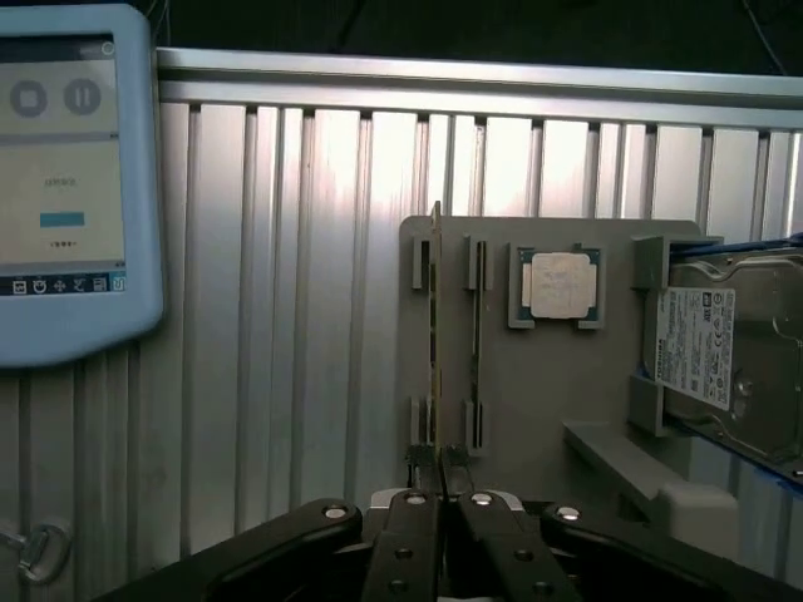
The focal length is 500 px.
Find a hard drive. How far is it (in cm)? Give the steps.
Location: (723, 356)
Edges: (723, 245), (723, 444)
Size in pixels = 444 - 245 = 199 px
True size ≈ 10.5 cm
Depth = focal length × true size / size in pixels = 500 × 10.5 / 199 = 26.4 cm
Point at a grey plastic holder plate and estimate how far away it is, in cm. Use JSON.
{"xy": [553, 373], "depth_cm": 34.1}
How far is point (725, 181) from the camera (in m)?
0.342
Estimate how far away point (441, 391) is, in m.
0.339
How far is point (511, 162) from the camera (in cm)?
34.2
